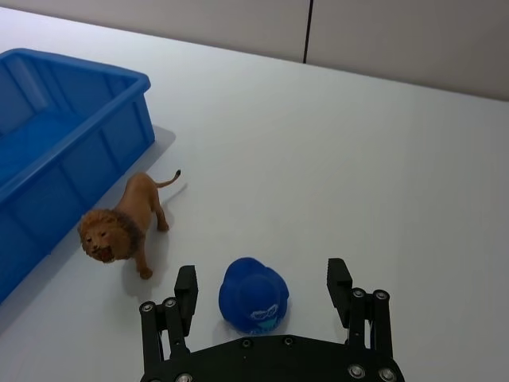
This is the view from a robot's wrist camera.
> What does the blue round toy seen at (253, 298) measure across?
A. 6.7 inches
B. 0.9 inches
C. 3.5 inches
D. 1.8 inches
D.
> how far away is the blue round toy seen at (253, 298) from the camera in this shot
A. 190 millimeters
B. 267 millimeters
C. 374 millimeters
A.
